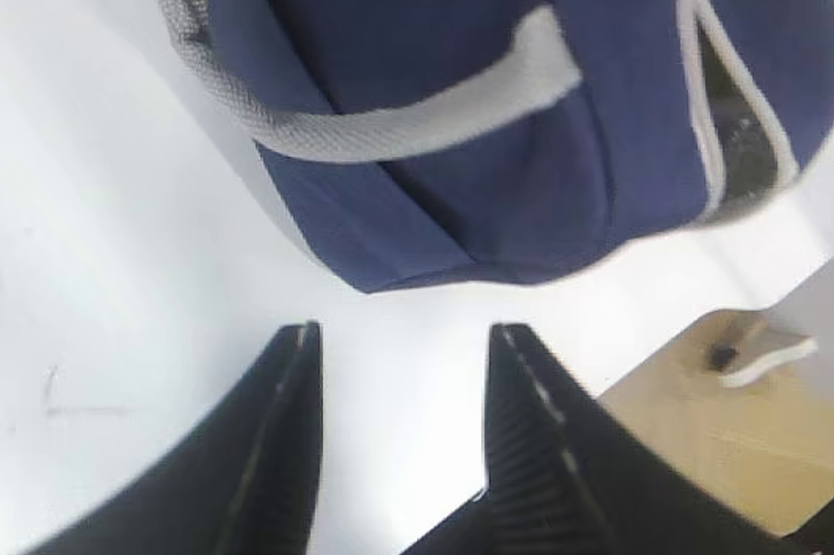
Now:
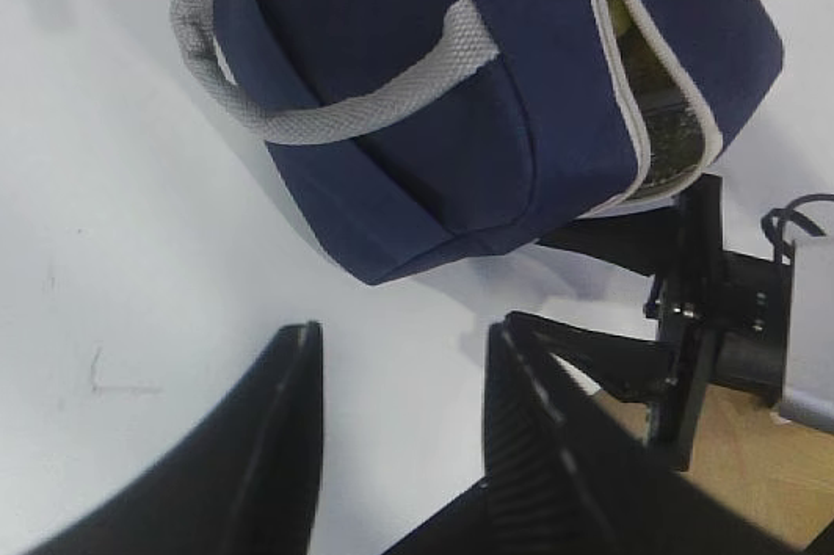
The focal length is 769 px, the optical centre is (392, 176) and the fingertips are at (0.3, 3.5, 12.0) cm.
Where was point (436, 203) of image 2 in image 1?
[460, 226]
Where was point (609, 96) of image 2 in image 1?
[687, 122]
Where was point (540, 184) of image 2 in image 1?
[614, 231]
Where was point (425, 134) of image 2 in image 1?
[468, 157]
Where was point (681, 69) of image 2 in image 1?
[755, 89]
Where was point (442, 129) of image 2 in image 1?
[492, 154]
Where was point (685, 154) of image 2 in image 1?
[742, 177]
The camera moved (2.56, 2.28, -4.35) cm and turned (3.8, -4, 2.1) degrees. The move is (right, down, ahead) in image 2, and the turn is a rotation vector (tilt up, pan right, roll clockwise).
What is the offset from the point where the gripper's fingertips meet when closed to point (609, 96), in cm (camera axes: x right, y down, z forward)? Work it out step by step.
Match in image 1: (687, 122)
Lens distortion: small
Corrected for the turn = (687, 122) rotated by (-3.8, 4, -2.1) degrees = (748, 160)
Shift in x = 748 − 609 = 139 px
Pixels from centre = 748 − 392 = 356 px
Depth = (focal length × move right − pixels from centre × move ahead) / shift = (769 × 2.56 − 356 × (-4.35)) / 139 = (1968.64 − (-1548.6)) / 139 = 3517.24 / 139 = 25.3 cm
Right of the camera = (x − centre x) × depth / focal length = (609 − 392) × 25.3 / 769 = 7.1 cm
Down from the camera = (y − centre y) × depth / focal length = (96 − 176) × 25.3 / 769 = -2.6 cm
Offset = (right, down, depth) − fingertips = (7.1, -2.6, 25.3) − (0.3, 3.5, 12.0) = (6.8, -6.1, 13.3) cm
Between the fingers? no
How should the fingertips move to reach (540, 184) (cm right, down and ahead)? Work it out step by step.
Match in image 1: (614, 231)
Lens distortion: small
Corrected for the turn = (614, 231) rotated by (-3.8, 4, -2.1) degrees = (678, 275)
Shift in x = 678 − 540 = 138 px
Pixels from centre = 678 − 392 = 286 px
Depth = (focal length × move right − pixels from centre × move ahead) / shift = (769 × 2.56 − 286 × (-4.35)) / 138 = (1968.64 − (-1244.1)) / 138 = 3212.74 / 138 = 23.3 cm
Right of the camera = (x − centre x) × depth / focal length = (540 − 392) × 23.3 / 769 = 4.5 cm
Down from the camera = (y − centre y) × depth / focal length = (184 − 176) × 23.3 / 769 = 0.2 cm
Offset = (right, down, depth) − fingertips = (4.5, 0.2, 23.3) − (0.3, 3.5, 12.0) = (4.2, -3.3, 11.3) cm
Between the fingers? no
